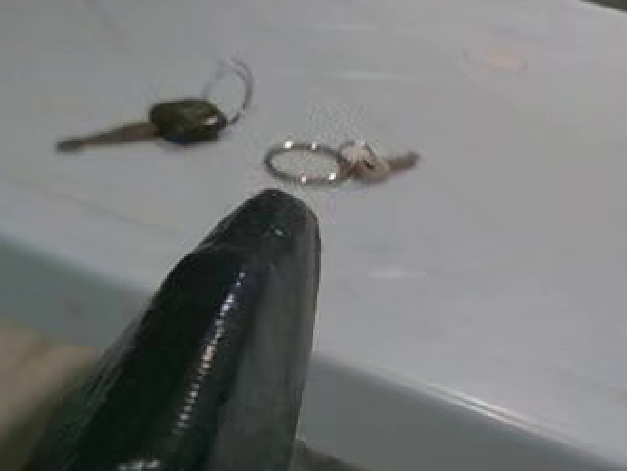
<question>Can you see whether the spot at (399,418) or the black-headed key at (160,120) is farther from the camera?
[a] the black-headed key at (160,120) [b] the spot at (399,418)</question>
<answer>[a] the black-headed key at (160,120)</answer>
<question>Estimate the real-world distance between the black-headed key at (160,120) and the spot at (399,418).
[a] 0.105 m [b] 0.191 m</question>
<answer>[b] 0.191 m</answer>
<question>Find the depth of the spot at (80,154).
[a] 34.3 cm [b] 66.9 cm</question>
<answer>[a] 34.3 cm</answer>
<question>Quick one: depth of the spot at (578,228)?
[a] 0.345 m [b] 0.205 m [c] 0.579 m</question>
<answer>[a] 0.345 m</answer>
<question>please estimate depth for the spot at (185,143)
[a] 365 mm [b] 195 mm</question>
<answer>[a] 365 mm</answer>
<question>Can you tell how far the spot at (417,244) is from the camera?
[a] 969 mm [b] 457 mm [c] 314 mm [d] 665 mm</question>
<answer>[c] 314 mm</answer>
